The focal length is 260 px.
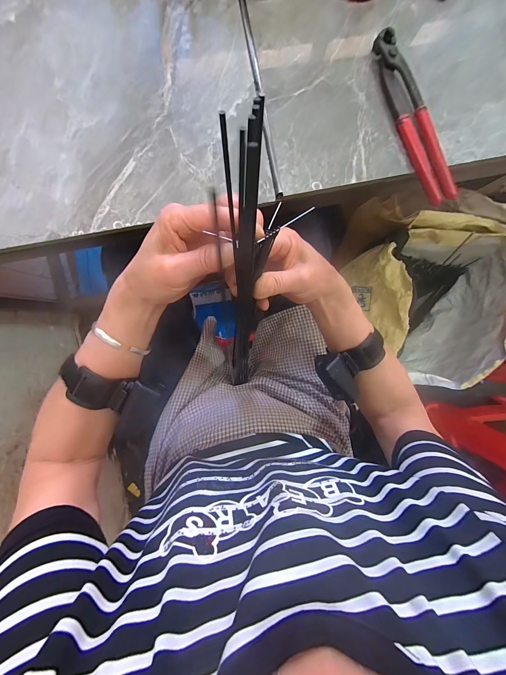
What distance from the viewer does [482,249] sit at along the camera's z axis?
552 mm

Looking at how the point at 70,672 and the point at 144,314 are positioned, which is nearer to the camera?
the point at 70,672

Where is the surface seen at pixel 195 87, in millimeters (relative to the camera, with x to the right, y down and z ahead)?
(-66, -290, 299)

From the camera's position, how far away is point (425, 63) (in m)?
0.313

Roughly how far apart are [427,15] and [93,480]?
25.70 inches

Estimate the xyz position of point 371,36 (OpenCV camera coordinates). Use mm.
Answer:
(140, -356, 305)

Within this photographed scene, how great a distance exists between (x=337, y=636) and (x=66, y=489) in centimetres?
24.6

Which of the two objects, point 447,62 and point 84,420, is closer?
point 84,420

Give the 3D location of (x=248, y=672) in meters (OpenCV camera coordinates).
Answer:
(-0.002, 0.165, 0.127)

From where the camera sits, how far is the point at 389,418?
329mm

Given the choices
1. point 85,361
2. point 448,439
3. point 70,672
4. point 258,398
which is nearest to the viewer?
point 70,672

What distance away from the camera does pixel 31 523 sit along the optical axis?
0.210 metres

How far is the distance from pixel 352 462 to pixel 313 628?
6.78 inches

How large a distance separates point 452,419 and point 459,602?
1117 millimetres

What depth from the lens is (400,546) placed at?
0.596 ft

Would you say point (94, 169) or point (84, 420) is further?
point (94, 169)

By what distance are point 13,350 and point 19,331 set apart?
5.6 cm

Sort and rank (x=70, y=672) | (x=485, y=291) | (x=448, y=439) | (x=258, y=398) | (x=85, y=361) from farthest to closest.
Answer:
(x=448, y=439)
(x=485, y=291)
(x=258, y=398)
(x=85, y=361)
(x=70, y=672)

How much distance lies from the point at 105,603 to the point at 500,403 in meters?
1.565

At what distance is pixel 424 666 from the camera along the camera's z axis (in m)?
0.123

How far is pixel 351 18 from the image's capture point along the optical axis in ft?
0.996

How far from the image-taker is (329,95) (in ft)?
1.016

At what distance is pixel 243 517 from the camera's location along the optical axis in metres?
0.227
